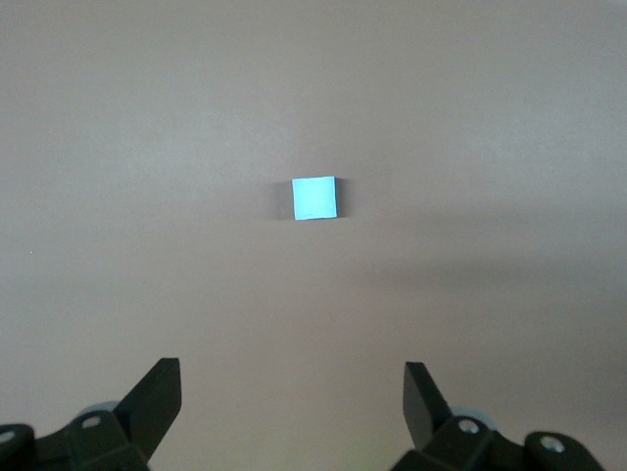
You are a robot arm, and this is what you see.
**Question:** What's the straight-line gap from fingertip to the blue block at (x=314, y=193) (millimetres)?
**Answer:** 405 mm away.

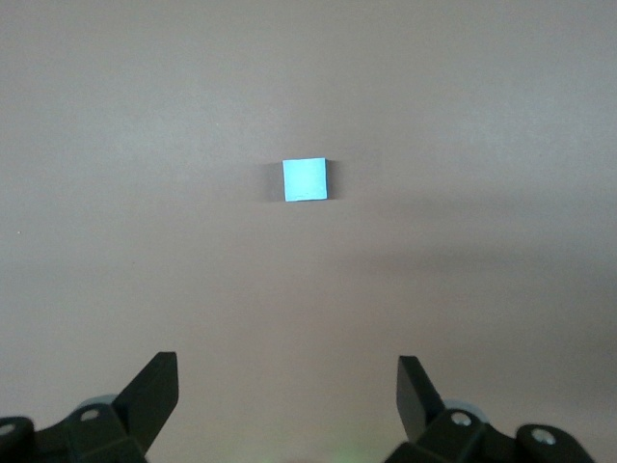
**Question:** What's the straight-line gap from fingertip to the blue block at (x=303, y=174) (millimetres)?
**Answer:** 404 mm away.

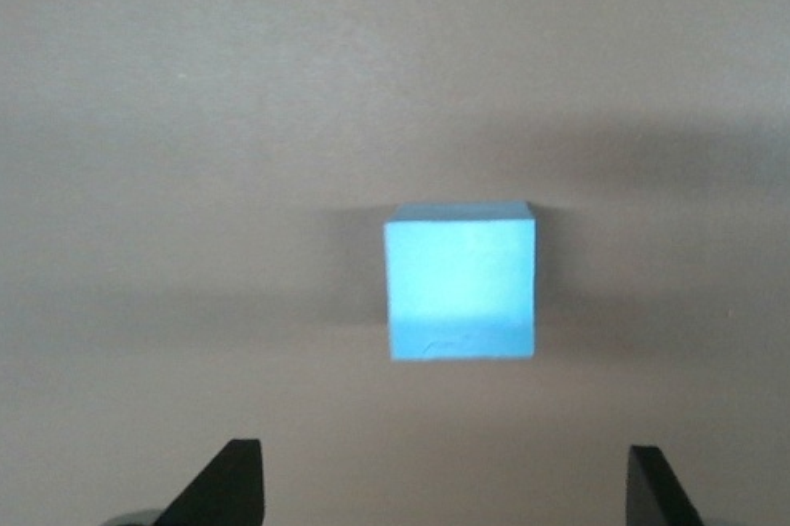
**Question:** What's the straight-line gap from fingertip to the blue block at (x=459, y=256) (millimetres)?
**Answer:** 106 mm away.

